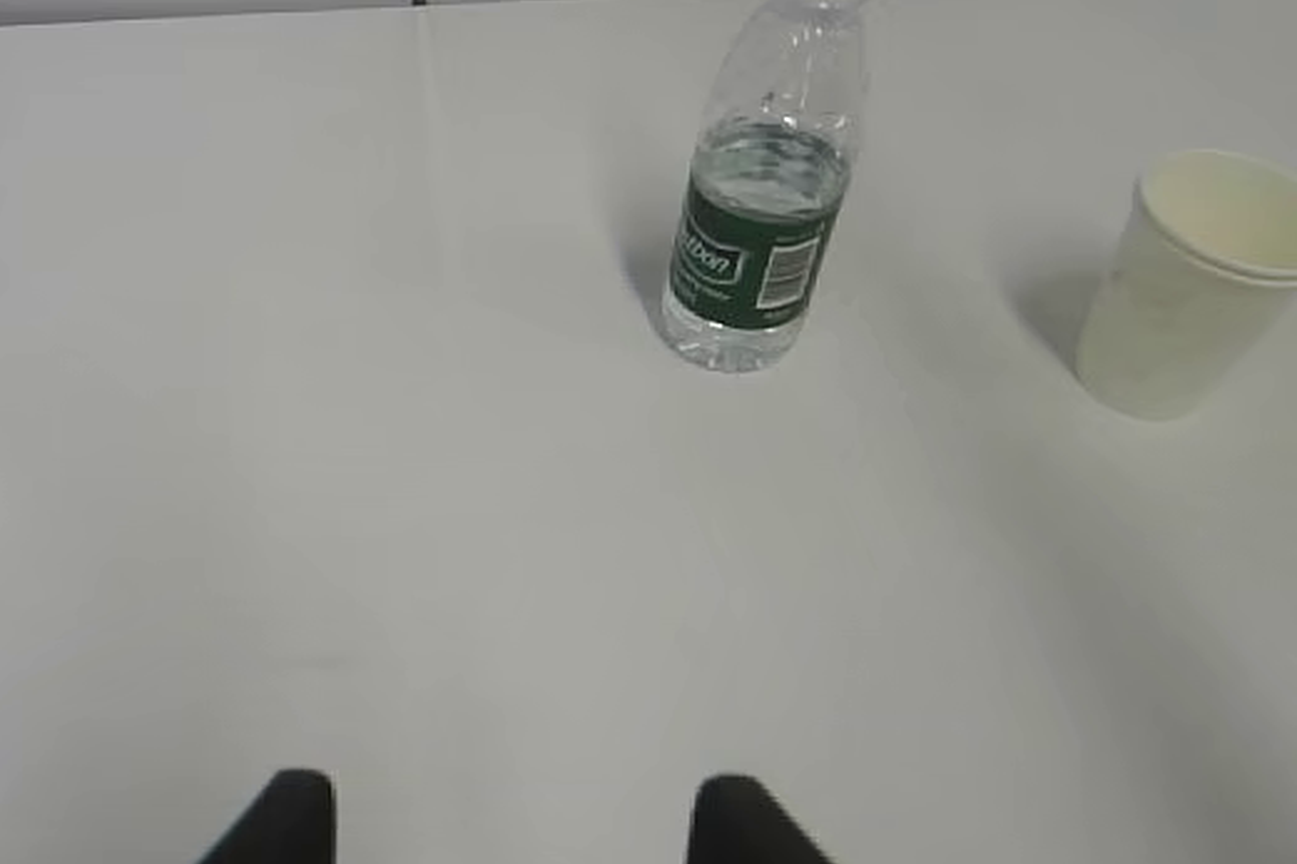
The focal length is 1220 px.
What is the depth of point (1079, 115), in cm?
66.2
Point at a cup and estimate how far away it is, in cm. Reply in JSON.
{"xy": [1196, 285], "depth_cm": 43.7}
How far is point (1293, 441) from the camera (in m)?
0.500
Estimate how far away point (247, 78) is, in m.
0.669
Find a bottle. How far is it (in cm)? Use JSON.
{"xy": [763, 202], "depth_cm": 44.1}
